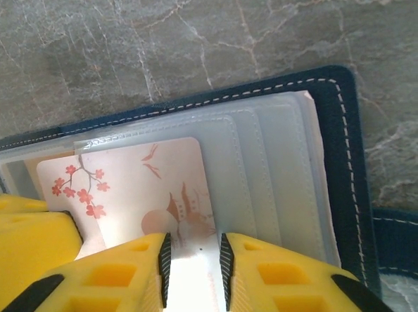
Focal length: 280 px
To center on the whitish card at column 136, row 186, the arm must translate left.
